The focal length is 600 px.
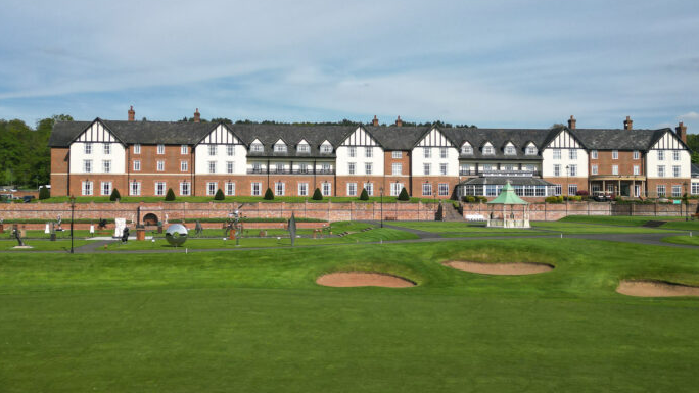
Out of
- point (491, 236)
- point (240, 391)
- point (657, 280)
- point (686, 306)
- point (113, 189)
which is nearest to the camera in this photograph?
point (240, 391)

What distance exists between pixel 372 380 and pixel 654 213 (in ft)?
220

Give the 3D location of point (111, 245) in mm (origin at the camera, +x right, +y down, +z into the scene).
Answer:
(-15431, 3182, 39626)

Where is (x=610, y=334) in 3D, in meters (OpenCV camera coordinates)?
(7.26, 3.83, 16.88)

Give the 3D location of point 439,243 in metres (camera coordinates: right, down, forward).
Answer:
(5.33, 2.77, 35.64)

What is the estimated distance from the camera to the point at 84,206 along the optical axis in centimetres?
6594

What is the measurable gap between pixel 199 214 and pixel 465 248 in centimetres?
3984

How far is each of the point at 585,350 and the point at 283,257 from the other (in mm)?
19633

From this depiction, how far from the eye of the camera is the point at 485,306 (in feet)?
69.9

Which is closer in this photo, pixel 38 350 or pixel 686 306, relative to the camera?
pixel 38 350

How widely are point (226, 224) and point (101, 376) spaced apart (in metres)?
41.6

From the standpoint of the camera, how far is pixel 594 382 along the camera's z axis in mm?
12288

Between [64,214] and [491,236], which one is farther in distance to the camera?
[64,214]

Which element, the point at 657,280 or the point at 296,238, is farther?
the point at 296,238

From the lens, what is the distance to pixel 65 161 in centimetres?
7990

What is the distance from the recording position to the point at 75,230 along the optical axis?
2201 inches

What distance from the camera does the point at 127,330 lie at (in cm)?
1713

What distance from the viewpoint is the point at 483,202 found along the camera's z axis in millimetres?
76143

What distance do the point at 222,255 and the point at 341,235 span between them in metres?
17.3

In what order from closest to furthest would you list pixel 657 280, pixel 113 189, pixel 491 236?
1. pixel 657 280
2. pixel 491 236
3. pixel 113 189

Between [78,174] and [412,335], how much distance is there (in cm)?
7366

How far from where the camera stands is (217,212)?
219 ft

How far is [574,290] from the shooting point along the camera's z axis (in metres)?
26.2
